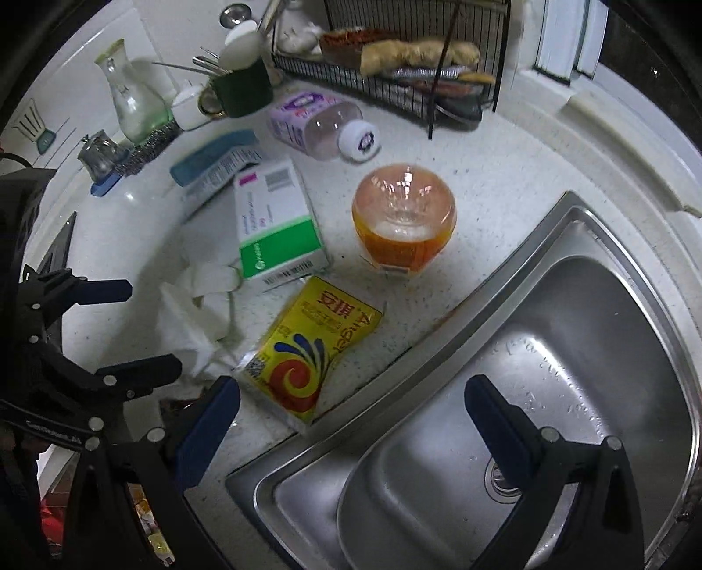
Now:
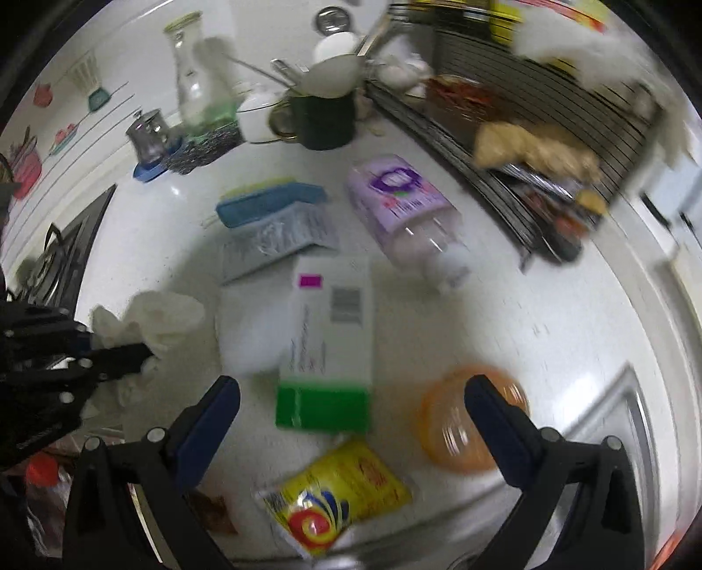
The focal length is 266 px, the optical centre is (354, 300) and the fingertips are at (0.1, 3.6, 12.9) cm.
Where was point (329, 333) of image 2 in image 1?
[270, 198]
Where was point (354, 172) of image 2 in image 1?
[271, 107]
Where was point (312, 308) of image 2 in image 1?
[253, 192]
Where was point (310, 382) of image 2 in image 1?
[264, 232]
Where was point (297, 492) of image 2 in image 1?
[272, 348]
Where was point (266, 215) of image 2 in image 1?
[210, 164]
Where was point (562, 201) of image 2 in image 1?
[446, 79]
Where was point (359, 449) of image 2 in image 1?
[319, 285]
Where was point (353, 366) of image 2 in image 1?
[295, 208]
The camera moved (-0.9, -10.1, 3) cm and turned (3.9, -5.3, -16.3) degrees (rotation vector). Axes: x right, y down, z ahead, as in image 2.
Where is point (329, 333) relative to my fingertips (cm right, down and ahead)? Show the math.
Same point in image 1: (270, 198)
Lens distortion: too large to triangulate
Depth ~ 17.4 cm
Right of the camera = (x - centre x) * depth / focal length = (329 - 354) * 17.4 / 266 = -1.6 cm
Down from the camera = (y - centre y) * depth / focal length = (333 - 300) * 17.4 / 266 = 2.2 cm
Offset = (right, down, depth) - fingertips = (-1.6, 2.2, 17.4) - (0.1, 3.6, 12.9) = (-1.7, -1.4, 4.5) cm
Would the fingertips close on that exact spot? no
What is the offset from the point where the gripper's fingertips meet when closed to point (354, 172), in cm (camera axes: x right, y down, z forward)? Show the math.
Same point in image 1: (271, 107)
Lens distortion: too large to triangulate
Depth ~ 23.0 cm
Right of the camera ~ 0.1 cm
Down from the camera ~ -12.1 cm
Offset = (right, down, depth) - fingertips = (0.1, -12.1, 23.0) - (0.1, 3.6, 12.9) = (0.0, -15.7, 10.1) cm
Would the fingertips close on that exact spot? no
